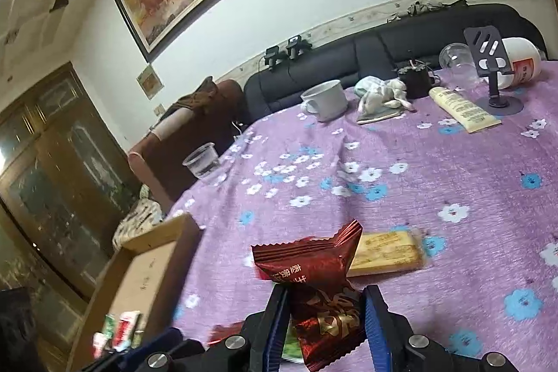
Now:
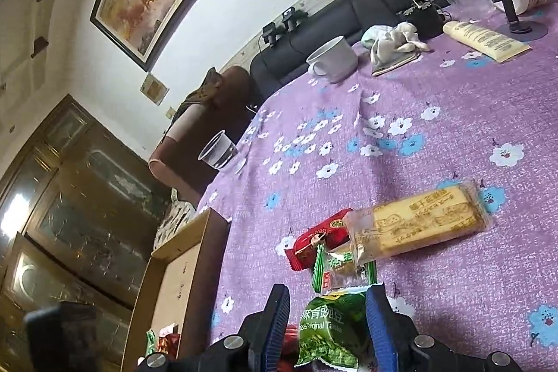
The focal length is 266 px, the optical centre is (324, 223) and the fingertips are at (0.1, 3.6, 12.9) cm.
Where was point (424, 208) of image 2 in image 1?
[375, 244]
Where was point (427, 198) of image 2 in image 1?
[380, 237]
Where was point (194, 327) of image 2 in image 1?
[158, 317]
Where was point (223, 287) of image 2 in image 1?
[189, 285]
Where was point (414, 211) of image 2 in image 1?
[367, 245]
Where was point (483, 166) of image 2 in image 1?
[431, 219]
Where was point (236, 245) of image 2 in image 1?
[207, 251]
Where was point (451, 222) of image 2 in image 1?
[395, 258]
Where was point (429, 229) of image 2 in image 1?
[376, 261]
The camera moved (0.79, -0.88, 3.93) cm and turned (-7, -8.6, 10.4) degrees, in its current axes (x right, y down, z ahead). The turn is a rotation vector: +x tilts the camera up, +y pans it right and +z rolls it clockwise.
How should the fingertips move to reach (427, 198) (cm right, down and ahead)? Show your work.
In image 1: (380, 237)
Lens distortion: small
Corrected for the turn = (380, 237) rotated by (7, 8.6, -10.4) degrees = (422, 190)
Shift in y = 190 - 198 = -8 px, too small to triangulate
Depth: about 16.5 cm
Right of the camera: about 6.8 cm
Down from the camera: about -1.6 cm
Offset = (right, down, depth) - fingertips = (6.8, -1.6, 16.5) - (0.1, 3.6, 12.9) = (6.7, -5.2, 3.6) cm
Is that point where the fingertips would close? no
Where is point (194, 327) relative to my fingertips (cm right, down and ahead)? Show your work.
In image 1: (158, 317)
Lens distortion: too large to triangulate
Depth: about 24.3 cm
Right of the camera: about -13.9 cm
Down from the camera: about 11.1 cm
Offset = (right, down, depth) - fingertips = (-13.9, 11.1, 24.3) - (0.1, 3.6, 12.9) = (-14.0, 7.5, 11.4) cm
Is that point where the fingertips would close? no
